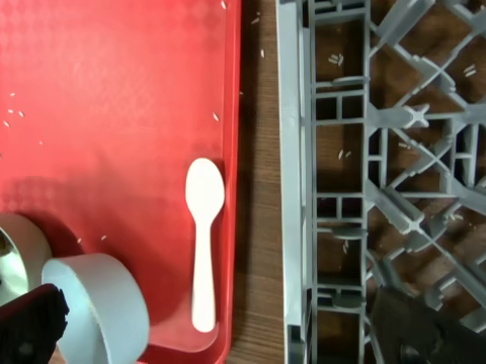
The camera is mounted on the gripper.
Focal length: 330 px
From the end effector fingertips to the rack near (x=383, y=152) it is 18 cm.
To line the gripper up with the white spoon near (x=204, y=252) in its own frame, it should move 1 cm left and 10 cm down.
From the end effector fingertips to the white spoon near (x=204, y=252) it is 19 cm.
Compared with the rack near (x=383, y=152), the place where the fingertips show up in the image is lower.
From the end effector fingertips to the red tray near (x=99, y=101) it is 25 cm.
